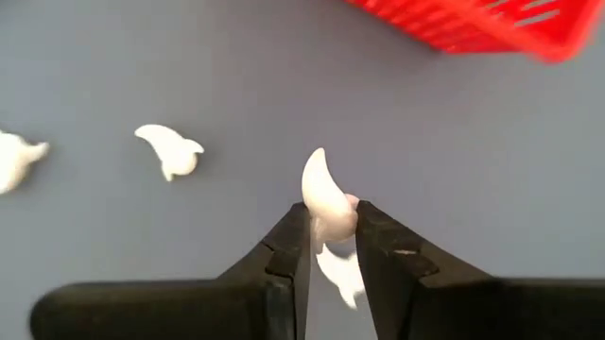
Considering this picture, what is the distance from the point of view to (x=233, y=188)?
156 millimetres

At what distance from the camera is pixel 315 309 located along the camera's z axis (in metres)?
0.17

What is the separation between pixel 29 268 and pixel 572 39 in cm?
24.9

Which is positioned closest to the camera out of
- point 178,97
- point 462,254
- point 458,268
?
point 458,268

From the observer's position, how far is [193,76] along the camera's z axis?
14.7 centimetres

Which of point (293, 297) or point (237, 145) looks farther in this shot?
point (237, 145)

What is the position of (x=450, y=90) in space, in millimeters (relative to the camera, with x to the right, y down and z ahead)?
(77, -42, 159)

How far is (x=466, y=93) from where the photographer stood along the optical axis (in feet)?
0.52

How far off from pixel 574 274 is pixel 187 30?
0.822ft

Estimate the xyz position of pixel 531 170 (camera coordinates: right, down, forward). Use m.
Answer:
(0.127, 0.000, 0.168)

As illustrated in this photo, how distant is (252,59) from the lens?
5.85 inches

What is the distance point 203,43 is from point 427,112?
117mm

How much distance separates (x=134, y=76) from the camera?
145 millimetres

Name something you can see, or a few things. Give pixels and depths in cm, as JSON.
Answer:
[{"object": "white trinket", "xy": [321, 193], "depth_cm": 10.4}]

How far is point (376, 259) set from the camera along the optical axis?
0.08 metres

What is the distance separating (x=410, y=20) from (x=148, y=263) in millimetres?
170

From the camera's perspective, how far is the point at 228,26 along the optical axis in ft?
0.48

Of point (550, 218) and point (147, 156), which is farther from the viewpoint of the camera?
point (550, 218)
